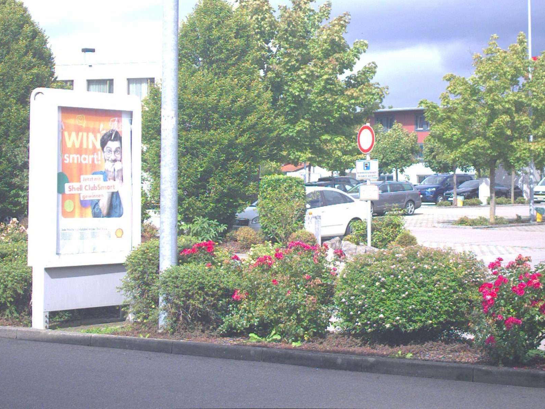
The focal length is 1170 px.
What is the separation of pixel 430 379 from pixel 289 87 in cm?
2045

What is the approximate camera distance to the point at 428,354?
10.2 metres

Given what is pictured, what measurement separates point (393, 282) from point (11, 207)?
79.1 ft

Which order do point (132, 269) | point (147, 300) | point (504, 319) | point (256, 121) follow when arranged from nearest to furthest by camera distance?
1. point (504, 319)
2. point (147, 300)
3. point (132, 269)
4. point (256, 121)

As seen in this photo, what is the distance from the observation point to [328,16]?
32998 mm

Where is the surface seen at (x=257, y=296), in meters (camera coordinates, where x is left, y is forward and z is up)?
(0.15, 11.71, -0.92)

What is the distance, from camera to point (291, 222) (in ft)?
82.4

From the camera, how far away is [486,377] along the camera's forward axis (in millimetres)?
9256

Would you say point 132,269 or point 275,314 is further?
point 132,269

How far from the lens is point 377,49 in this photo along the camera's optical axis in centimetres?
3118

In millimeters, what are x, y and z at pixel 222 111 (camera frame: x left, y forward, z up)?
(1120, 26431, 2079)

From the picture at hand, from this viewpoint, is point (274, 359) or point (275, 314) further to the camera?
point (275, 314)

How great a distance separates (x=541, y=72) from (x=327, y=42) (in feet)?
35.1

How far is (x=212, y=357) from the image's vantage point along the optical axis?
10693 mm

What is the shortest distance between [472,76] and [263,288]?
92.4 feet

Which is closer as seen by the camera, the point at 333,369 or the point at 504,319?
the point at 504,319

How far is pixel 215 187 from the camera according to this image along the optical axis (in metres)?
26.9

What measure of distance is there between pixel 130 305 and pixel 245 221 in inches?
564

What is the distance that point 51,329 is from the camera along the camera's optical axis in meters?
13.1

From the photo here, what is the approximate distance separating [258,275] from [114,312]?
3.52m

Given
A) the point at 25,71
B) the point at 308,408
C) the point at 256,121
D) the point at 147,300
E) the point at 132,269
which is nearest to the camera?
the point at 308,408

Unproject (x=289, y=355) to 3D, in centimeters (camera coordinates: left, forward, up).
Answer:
(-15, 1034, -133)

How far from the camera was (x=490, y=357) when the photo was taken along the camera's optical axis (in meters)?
10.3
